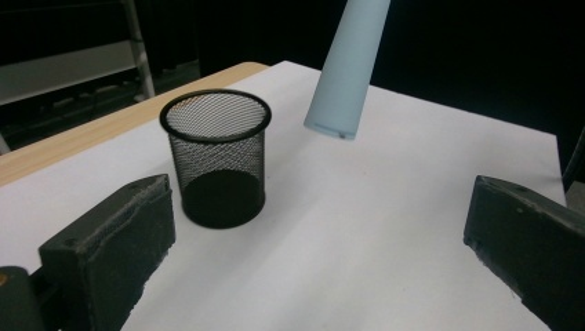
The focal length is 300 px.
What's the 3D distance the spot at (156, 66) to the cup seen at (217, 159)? 91.7 in
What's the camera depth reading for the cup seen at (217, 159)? 9.0 in
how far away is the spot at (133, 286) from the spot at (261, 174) 8.3 in
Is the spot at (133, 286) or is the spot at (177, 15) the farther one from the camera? the spot at (177, 15)
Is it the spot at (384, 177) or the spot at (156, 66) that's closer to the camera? the spot at (384, 177)
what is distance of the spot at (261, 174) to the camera 10.8 in
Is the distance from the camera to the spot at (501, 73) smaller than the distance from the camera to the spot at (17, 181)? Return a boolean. false
